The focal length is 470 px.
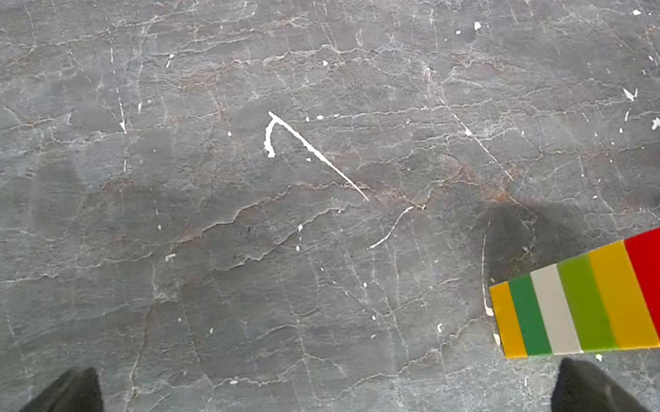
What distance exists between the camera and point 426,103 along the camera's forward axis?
280 mm

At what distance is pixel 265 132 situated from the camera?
25.4 cm

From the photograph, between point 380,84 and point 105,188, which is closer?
point 105,188

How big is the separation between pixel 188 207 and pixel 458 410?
0.506 feet

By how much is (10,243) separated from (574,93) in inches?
12.85

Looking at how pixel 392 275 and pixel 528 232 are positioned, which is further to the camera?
pixel 528 232

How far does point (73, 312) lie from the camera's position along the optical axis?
21.3 cm

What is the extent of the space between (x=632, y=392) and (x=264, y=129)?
22.4cm

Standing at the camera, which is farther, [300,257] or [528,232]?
[528,232]

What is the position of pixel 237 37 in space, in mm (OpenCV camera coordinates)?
(-54, -94, 268)

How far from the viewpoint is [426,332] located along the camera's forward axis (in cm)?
24.0

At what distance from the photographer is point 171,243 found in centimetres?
22.9

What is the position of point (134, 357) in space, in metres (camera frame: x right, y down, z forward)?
(-0.083, 0.059, 0.213)

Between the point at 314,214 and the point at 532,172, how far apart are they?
0.13 meters

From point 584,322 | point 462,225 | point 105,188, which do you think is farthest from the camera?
point 462,225

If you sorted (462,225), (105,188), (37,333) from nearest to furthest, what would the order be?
1. (37,333)
2. (105,188)
3. (462,225)

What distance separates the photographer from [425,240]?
10.00 inches

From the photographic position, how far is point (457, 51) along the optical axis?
29.6 cm

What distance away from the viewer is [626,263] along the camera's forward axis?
0.538 feet

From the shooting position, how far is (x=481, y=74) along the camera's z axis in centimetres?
29.4

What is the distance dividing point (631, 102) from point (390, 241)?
0.20 metres

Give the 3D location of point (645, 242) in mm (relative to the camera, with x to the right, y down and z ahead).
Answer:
(101, 10, 156)

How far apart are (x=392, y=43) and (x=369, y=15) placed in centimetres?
2.3
